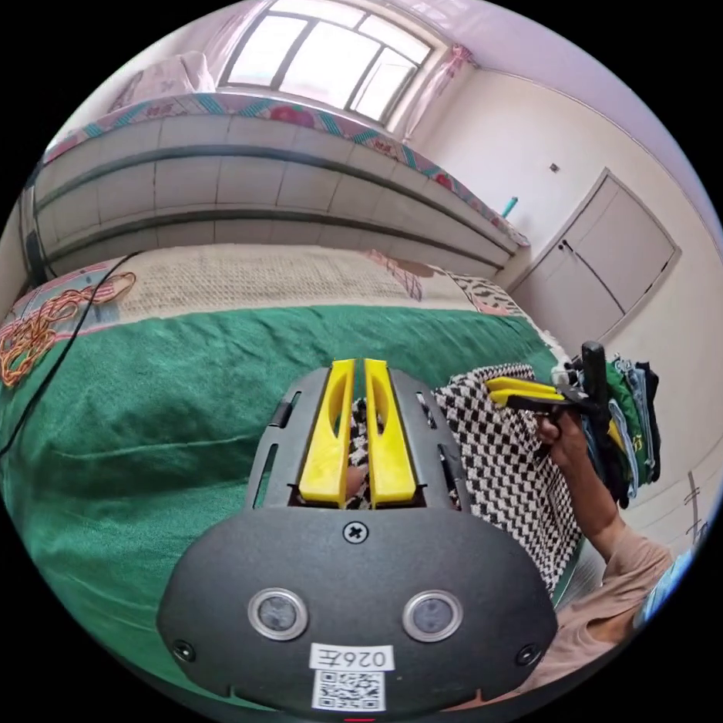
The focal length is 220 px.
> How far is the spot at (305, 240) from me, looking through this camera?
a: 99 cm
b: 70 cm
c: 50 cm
a
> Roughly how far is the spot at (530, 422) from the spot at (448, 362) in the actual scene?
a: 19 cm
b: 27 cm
b
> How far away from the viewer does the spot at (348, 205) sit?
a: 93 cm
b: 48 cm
a
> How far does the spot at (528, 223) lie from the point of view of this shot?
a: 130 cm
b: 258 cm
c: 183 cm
c
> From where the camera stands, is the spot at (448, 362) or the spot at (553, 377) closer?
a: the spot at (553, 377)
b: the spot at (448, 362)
b
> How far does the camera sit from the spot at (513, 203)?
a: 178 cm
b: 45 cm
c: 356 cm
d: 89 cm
a
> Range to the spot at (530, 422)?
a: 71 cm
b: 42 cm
b
